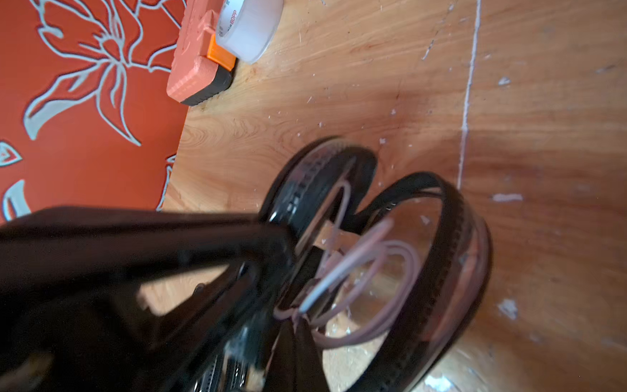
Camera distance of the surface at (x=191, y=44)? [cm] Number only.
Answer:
37.9
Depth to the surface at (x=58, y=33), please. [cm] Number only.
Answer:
40.6
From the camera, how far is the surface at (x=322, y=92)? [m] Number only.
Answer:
0.215
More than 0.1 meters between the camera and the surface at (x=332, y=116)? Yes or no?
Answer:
yes
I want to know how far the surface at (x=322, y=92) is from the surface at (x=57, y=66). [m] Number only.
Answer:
0.541
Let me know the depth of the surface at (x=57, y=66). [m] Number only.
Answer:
0.410
